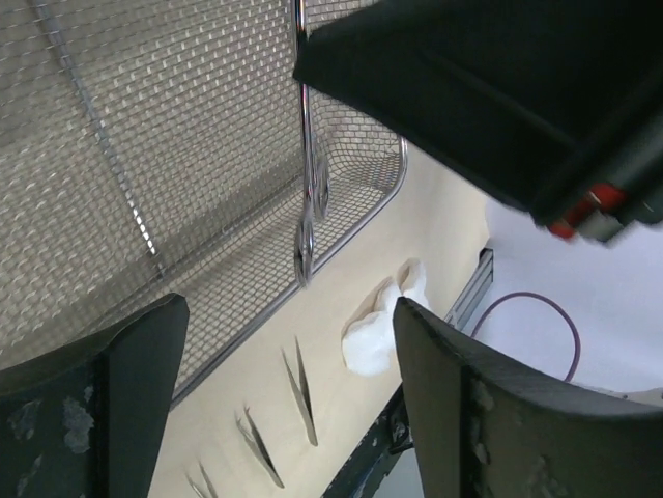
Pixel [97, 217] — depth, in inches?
8.8 in

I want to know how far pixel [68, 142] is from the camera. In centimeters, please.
20.4 cm

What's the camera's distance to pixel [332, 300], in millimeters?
417 mm

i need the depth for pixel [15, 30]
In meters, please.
0.179 m

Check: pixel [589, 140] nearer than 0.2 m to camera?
yes

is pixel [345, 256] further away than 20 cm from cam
yes

